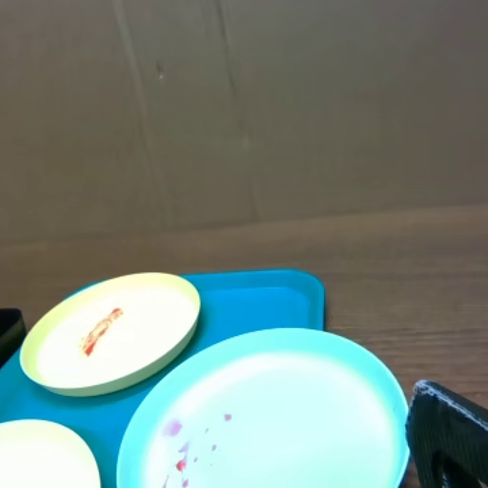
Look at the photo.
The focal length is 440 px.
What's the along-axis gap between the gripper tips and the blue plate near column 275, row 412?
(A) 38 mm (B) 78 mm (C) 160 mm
(C)
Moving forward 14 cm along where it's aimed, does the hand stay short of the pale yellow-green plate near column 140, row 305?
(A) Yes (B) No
(A)
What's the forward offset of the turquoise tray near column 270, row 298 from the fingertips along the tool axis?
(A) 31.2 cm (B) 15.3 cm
(A)
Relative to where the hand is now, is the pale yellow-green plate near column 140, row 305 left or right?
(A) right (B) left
(B)
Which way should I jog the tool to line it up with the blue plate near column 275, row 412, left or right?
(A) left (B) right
(B)
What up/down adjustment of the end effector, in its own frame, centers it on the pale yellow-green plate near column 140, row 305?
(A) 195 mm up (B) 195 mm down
(B)
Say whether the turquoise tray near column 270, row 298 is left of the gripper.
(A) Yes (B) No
(B)
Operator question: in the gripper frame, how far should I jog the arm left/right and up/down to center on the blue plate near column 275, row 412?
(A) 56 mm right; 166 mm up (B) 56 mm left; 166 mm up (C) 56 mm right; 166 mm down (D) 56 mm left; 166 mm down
(C)
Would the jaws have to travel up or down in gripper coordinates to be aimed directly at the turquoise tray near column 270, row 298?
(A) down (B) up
(A)
